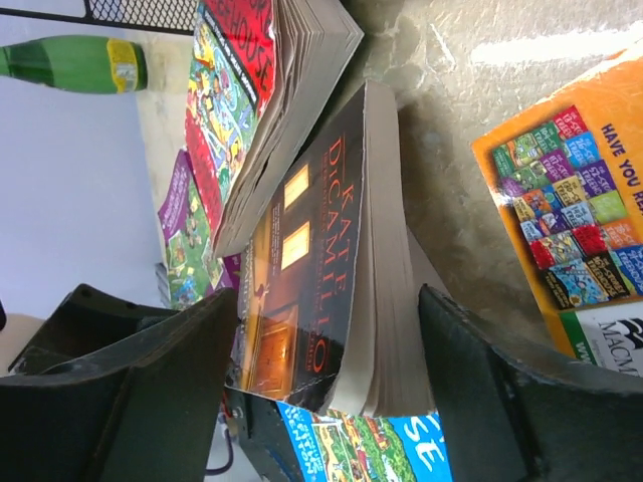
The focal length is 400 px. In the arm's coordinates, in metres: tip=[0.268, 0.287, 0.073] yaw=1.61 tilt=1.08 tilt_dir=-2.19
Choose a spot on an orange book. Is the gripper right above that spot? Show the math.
Orange book: pixel (561, 166)
Going straight down, the gripper lands at: (334, 292)
Error right in the picture ~ 0.060 m
Error up in the picture ~ 0.052 m
Picture right, in the arm's axes = (cos(yaw), sin(yaw)) = (cos(1.61), sin(1.61)) = (-0.039, 0.999)
Picture up, in the arm's axes = (-sin(yaw), cos(yaw)) = (-0.999, -0.039)
Move = error right * picture right + error up * picture up = 0.060 * (-0.039, 0.999) + 0.052 * (-0.999, -0.039) = (-0.054, 0.058) m
New position = tip + move = (0.268, 0.287) + (-0.054, 0.058) = (0.214, 0.345) m
Length of the move = sqrt((-0.054)**2 + 0.058**2) = 0.079 m
Lined up (within 0.02 m)? 0.079 >= 0.02, so no
